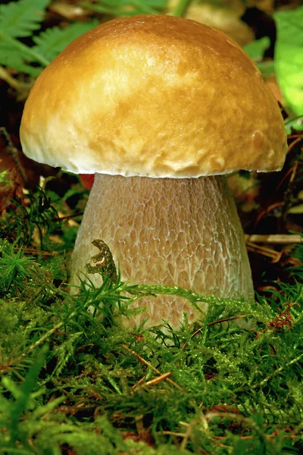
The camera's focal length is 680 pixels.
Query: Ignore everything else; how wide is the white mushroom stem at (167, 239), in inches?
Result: 2.8 in
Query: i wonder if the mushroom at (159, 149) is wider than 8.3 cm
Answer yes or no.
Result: yes
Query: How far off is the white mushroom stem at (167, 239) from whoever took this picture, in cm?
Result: 27.6 cm
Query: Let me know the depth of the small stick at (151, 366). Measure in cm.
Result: 23.8 cm
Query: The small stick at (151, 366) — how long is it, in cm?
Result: 2.8 cm
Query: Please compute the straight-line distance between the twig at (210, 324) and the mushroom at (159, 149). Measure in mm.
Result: 71 mm
